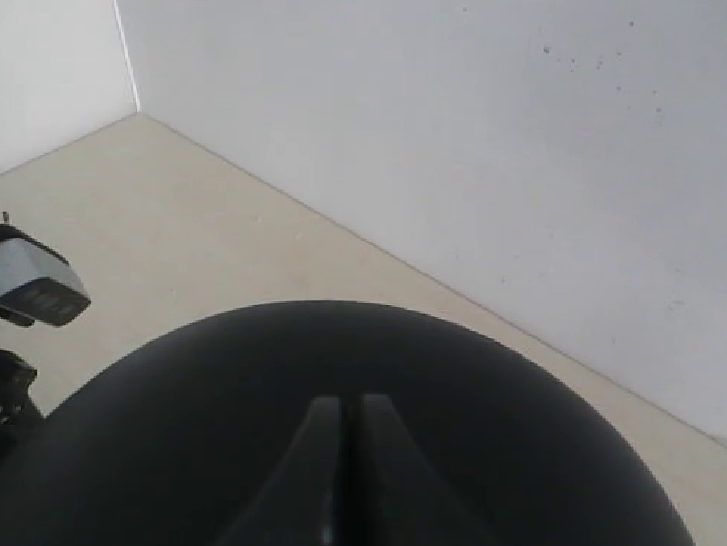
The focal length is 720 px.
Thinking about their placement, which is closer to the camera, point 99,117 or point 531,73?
point 531,73

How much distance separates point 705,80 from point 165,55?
61.6 cm

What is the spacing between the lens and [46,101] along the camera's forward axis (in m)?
0.88

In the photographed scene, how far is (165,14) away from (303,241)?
0.30 meters

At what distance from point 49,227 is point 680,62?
0.68 meters

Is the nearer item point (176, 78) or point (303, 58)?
point (303, 58)

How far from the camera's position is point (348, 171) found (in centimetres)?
74.6

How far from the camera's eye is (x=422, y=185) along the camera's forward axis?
0.68m

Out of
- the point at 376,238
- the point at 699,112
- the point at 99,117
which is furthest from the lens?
the point at 99,117

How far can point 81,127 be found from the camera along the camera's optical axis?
0.94 meters

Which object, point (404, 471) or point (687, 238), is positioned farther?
point (687, 238)

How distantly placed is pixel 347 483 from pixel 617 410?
601 mm

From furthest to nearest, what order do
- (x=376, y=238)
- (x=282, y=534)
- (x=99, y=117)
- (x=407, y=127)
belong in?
(x=99, y=117)
(x=376, y=238)
(x=407, y=127)
(x=282, y=534)

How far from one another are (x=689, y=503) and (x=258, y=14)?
573 mm

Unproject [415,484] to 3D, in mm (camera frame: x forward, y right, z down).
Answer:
(88, 6, 25)

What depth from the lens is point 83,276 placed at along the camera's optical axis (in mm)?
770

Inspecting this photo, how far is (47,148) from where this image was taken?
0.91 metres

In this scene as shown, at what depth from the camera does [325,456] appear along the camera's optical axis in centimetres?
9.5

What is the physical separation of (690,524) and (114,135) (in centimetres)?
82.0

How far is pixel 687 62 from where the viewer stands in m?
0.46

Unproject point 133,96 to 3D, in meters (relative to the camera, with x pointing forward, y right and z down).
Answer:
(0.964, -0.306, -0.235)

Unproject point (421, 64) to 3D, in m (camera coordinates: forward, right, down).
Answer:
(0.600, 0.048, -0.173)

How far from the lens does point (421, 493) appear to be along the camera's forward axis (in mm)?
86
